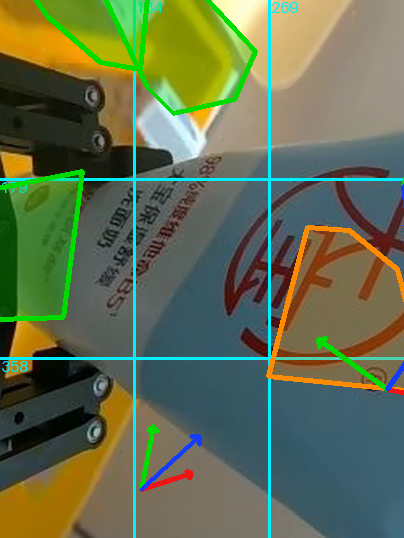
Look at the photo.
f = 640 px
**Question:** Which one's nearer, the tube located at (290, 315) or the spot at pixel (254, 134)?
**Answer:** The tube located at (290, 315) is the nearer one.

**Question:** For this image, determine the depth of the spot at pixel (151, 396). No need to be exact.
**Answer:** 12 cm.

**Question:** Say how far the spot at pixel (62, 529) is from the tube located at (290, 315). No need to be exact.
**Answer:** I'd say 38 cm.

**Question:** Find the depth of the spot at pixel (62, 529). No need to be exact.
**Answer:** 43 cm from the camera.

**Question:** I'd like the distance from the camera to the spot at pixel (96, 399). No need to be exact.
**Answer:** Roughly 15 cm from the viewpoint.

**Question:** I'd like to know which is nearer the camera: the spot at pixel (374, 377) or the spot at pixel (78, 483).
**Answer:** It's the spot at pixel (374, 377).

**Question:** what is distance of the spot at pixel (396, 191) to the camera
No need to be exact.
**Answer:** 10 cm or so.

